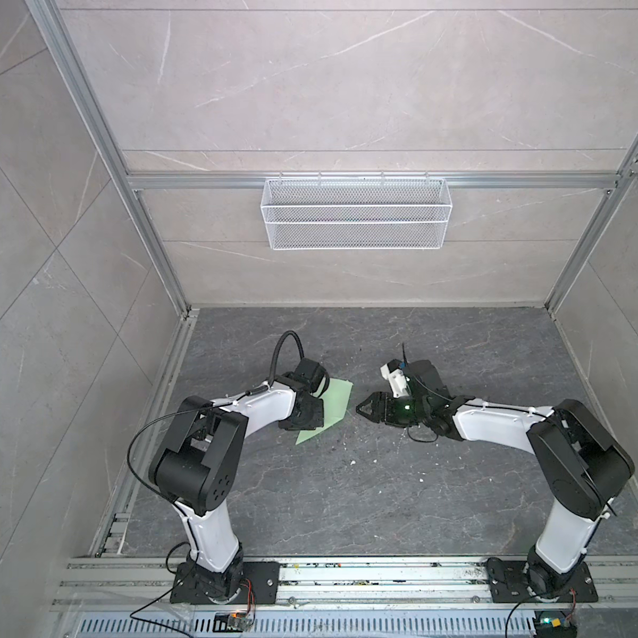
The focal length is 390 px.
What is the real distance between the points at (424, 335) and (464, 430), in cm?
51.9
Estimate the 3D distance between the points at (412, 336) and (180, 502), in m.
0.79
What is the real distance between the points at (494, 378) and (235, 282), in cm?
82.2
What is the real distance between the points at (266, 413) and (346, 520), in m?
0.36
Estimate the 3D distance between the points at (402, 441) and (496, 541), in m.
0.28
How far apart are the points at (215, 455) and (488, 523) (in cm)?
62.3
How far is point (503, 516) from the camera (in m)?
0.83
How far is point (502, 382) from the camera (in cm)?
105.8
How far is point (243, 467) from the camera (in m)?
0.90
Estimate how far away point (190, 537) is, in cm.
57.8
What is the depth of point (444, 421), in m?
0.71
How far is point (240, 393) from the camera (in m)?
1.04
